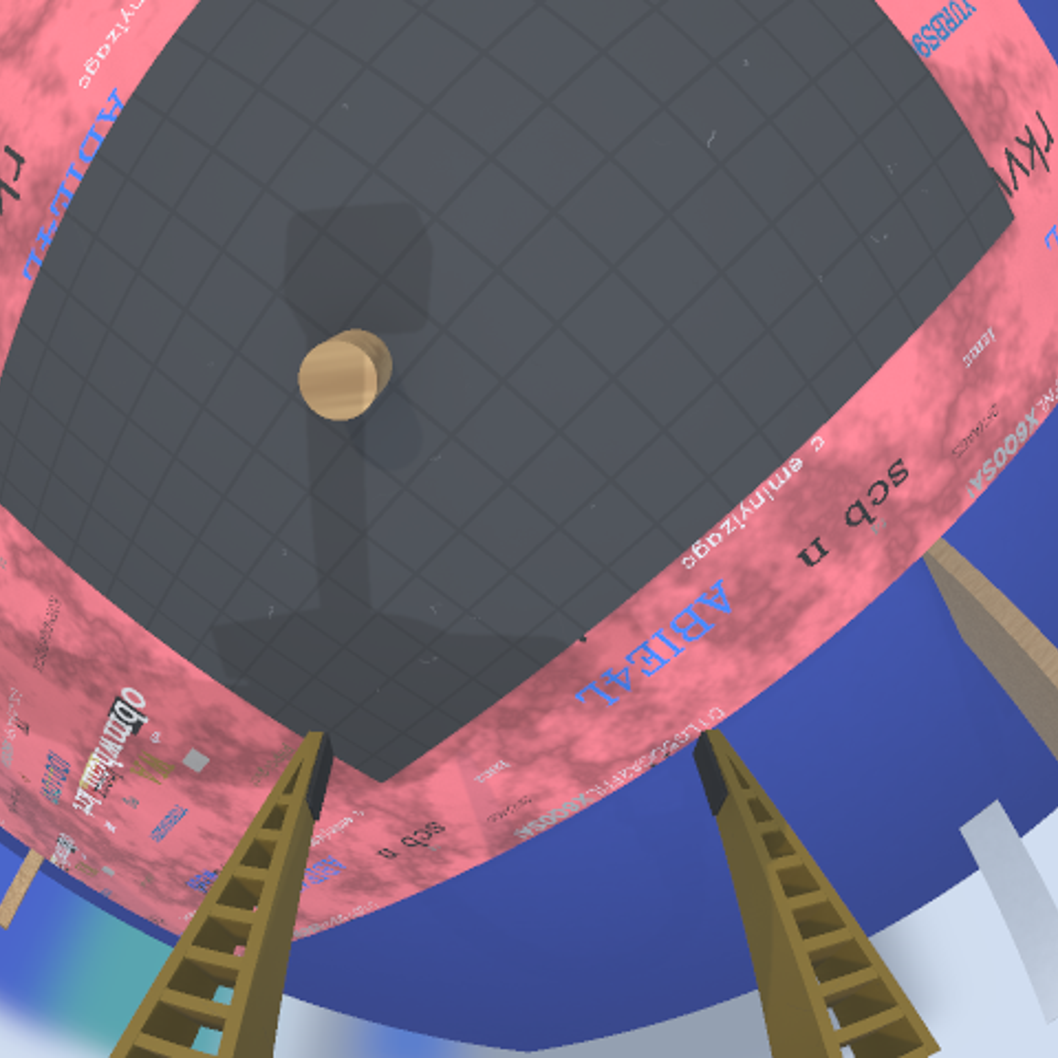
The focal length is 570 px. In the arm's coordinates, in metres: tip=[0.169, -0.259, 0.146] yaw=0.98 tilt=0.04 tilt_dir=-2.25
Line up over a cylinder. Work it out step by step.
Cylinder: pixel (344, 373)
Where the gripper would land: (515, 597)
Error right in the picture ≈ -0.047 m
Error up in the picture ≈ 0.081 m
Picture right, in the arm's axes = (cos(yaw), sin(yaw)) = (cos(0.98), sin(0.98)) = (0.557, 0.830)
Picture up, in the arm's axes = (-sin(yaw), cos(yaw)) = (-0.830, 0.557)
Move = error right × picture right + error up × picture up = -0.047 × (0.557, 0.830) + 0.081 × (-0.830, 0.557) = (-0.093, 0.006) m
Goal = tip + move = (0.169, -0.259) + (-0.093, 0.006) = (0.076, -0.253) m
Length of the move = √((-0.093)² + 0.006²) = 0.093 m
Already lined up (within 0.02 m)? 0.093 ≥ 0.02, so no
